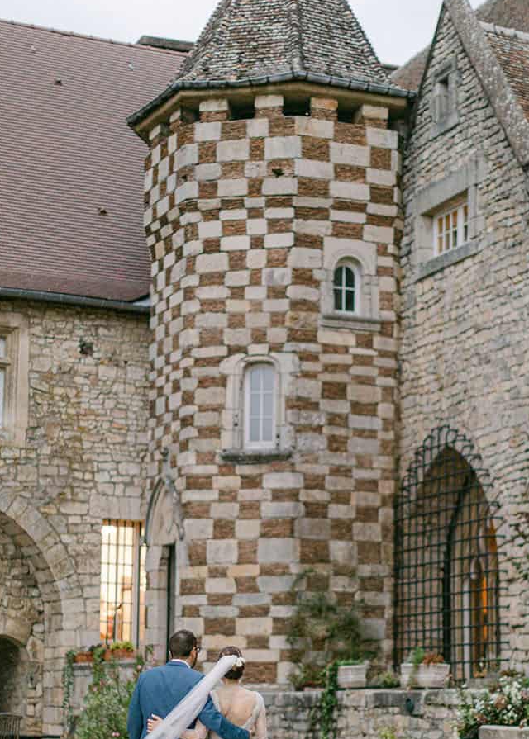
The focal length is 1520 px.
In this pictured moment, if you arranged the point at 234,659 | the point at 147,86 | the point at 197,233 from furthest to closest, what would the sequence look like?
1. the point at 147,86
2. the point at 197,233
3. the point at 234,659

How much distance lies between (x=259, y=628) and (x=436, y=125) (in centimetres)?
581

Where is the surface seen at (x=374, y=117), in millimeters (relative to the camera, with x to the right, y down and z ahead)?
(1247, -2846, 17176)

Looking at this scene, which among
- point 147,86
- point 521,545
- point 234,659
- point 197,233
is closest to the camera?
point 234,659

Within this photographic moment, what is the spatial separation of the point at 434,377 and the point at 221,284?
8.36 ft

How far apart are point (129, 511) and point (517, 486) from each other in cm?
571

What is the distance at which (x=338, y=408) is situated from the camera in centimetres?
1654

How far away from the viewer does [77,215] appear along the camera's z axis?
19841 millimetres

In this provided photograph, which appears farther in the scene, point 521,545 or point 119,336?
point 119,336

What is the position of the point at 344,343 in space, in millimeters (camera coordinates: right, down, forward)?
(880, -283, 16728)

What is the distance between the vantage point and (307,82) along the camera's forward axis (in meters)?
16.8

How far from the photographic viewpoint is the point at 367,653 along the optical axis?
16068 millimetres

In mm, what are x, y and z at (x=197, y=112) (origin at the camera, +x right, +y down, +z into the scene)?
(-752, -2912, 17307)

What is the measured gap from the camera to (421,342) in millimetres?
16576

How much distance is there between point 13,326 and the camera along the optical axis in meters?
18.2

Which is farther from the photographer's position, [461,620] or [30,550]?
[30,550]

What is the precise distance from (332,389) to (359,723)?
3.91m

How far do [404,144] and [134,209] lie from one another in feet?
14.7

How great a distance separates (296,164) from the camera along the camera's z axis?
657 inches

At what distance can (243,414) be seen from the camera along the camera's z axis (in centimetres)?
1653

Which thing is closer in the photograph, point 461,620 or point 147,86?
point 461,620

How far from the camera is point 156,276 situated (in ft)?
58.9

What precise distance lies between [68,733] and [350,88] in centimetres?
766
